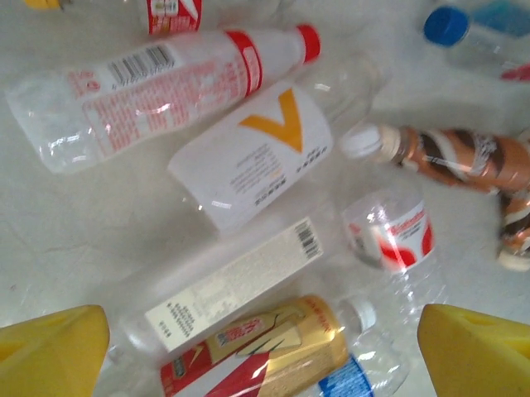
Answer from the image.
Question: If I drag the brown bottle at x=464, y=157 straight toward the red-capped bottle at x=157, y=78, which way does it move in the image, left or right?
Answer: left

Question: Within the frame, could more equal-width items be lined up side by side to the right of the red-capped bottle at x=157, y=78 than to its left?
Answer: yes

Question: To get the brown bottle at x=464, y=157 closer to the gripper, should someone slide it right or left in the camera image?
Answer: left

